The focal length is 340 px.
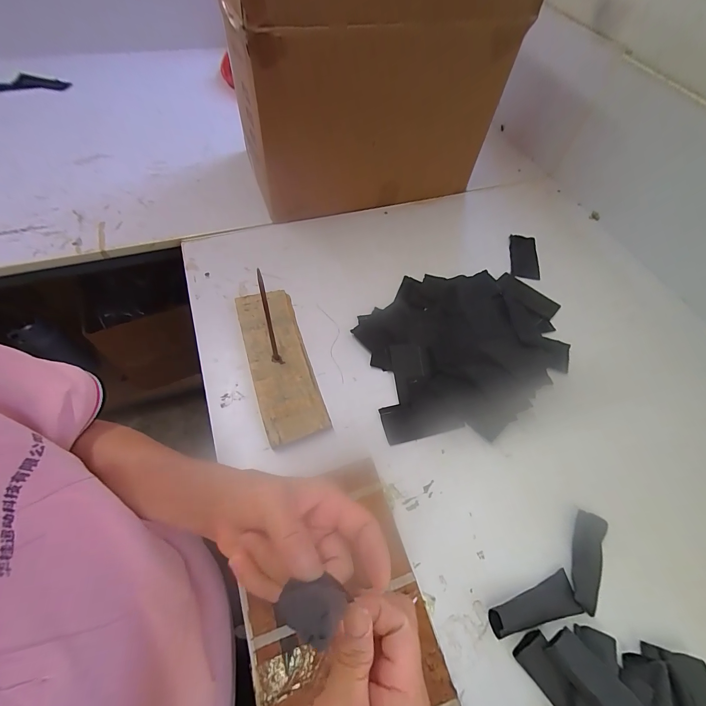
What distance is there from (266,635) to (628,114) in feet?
3.580

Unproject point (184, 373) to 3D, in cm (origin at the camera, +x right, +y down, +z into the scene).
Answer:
(-57.8, 7.1, 116.4)

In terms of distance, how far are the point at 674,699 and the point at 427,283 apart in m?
0.587

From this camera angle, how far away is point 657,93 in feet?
2.135

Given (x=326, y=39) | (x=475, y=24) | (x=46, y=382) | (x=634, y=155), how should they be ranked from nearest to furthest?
(x=46, y=382)
(x=326, y=39)
(x=475, y=24)
(x=634, y=155)

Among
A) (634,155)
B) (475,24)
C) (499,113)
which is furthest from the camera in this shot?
(499,113)

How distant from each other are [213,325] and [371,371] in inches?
10.70

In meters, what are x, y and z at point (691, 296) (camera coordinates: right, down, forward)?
(0.665, -0.111, 0.669)

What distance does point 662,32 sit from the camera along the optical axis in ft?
2.155

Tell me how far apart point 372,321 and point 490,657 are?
0.448 meters

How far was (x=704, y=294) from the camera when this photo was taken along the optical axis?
657 millimetres

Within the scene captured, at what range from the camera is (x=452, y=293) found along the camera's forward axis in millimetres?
610

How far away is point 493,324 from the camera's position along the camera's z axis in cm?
56.0

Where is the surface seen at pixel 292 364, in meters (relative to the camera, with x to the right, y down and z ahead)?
(-0.091, 0.017, 0.509)

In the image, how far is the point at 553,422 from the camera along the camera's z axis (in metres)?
0.498

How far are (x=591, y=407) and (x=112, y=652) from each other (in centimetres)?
63.0

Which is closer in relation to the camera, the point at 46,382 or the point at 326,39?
the point at 46,382

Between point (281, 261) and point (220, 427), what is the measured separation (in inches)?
13.24

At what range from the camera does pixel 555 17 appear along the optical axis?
0.737 meters

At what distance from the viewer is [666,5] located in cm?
62.7

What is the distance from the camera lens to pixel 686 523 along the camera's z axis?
0.459 meters

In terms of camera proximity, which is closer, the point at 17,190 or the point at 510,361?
the point at 510,361

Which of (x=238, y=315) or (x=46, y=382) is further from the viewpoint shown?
(x=238, y=315)
